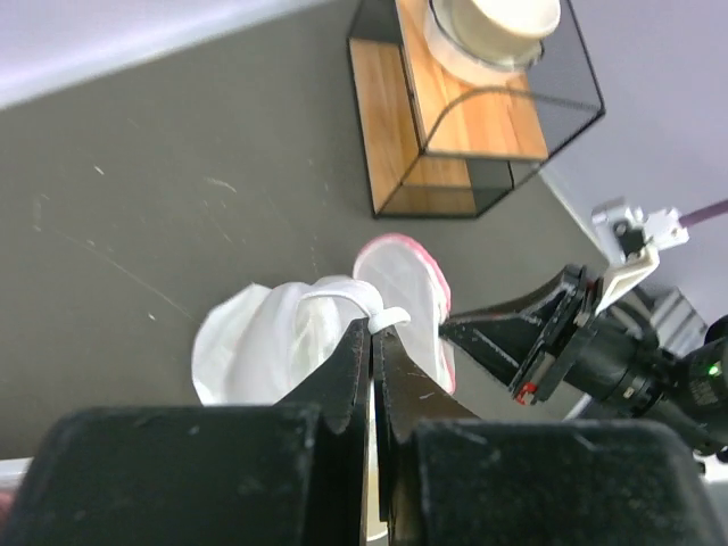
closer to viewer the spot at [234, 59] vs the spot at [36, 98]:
spot at [36, 98]
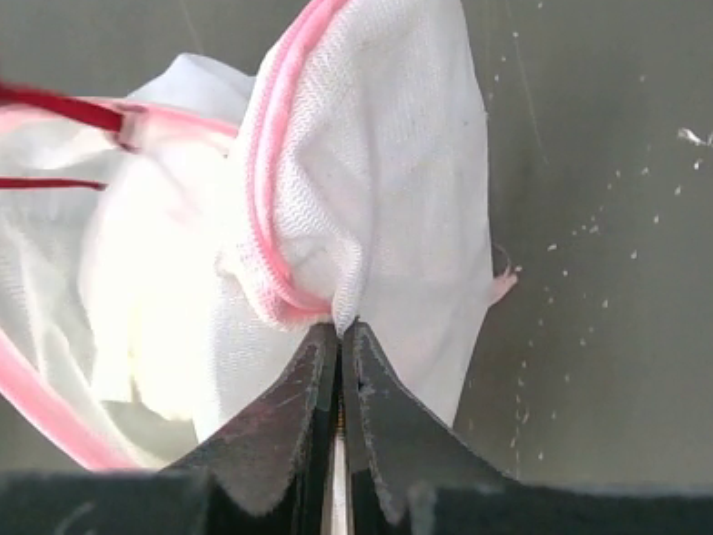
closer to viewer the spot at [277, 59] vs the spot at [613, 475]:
spot at [277, 59]
